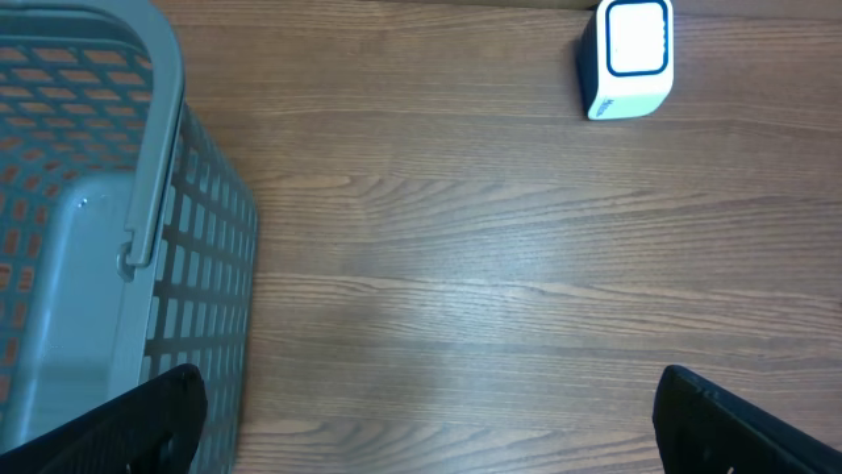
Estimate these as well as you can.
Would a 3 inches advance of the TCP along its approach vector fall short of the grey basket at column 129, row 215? Yes
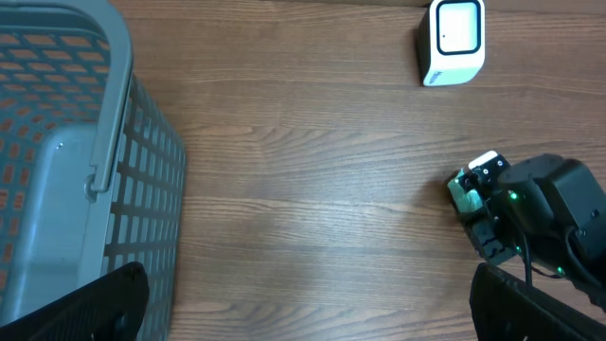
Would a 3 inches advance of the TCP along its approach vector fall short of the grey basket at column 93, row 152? Yes
